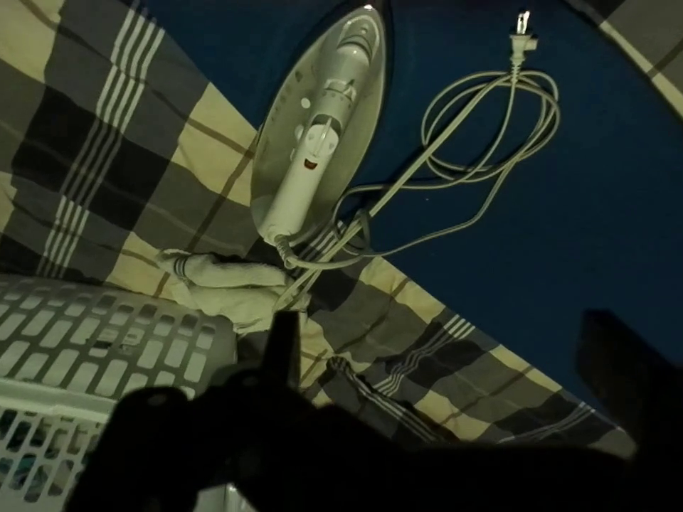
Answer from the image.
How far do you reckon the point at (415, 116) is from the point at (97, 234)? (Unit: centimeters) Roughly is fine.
47
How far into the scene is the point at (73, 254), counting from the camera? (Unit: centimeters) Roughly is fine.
76
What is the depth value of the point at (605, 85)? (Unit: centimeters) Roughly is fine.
51
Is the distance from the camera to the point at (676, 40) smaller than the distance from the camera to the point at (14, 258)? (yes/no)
Yes.
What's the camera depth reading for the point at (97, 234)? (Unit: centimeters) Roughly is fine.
72
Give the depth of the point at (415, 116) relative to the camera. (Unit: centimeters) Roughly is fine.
55
